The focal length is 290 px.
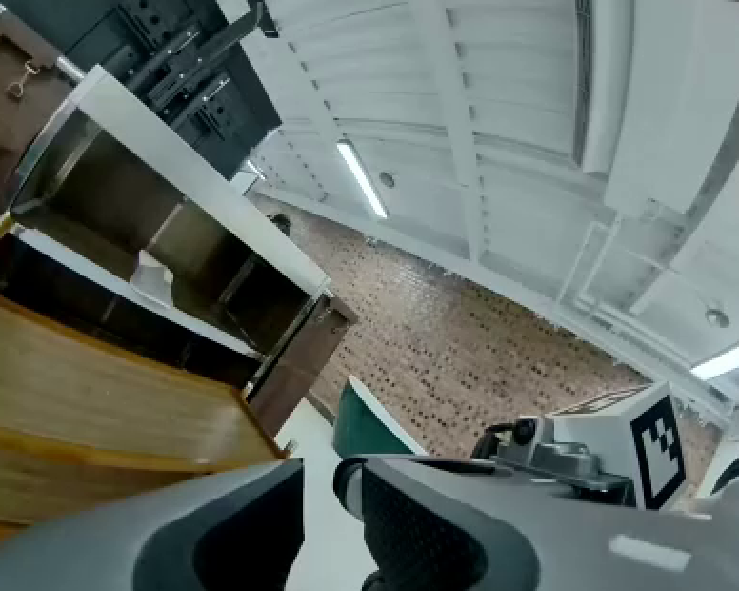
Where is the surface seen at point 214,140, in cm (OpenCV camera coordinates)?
(-66.4, -70.3, 109.3)

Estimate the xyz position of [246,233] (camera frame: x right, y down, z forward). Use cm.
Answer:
(-27.9, -14.7, 62.1)

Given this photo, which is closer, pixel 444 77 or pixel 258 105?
pixel 258 105

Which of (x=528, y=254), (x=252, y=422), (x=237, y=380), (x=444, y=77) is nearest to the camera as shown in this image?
(x=252, y=422)

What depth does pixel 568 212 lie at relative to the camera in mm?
2308

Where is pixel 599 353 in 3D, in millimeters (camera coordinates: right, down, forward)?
(2687, 612, 2876)

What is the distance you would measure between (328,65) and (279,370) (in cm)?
320.4

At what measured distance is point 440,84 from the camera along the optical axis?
1.982 m

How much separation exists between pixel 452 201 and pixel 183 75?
124.93 inches

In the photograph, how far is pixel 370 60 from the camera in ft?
7.593

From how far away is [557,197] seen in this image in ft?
7.459

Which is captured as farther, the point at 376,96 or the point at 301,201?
the point at 301,201

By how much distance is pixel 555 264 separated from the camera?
2954mm

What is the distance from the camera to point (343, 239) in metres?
4.906

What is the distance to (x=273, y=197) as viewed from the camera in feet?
17.980

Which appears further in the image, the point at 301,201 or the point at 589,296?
the point at 301,201

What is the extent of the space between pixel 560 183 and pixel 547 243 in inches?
31.90

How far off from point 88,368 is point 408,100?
3.086m

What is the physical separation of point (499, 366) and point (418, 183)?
96.03 inches

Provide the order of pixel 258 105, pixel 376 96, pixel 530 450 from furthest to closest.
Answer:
pixel 376 96, pixel 258 105, pixel 530 450

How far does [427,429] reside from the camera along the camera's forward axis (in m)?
3.023

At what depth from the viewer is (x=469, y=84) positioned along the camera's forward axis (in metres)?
1.946

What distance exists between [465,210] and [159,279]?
3.108m
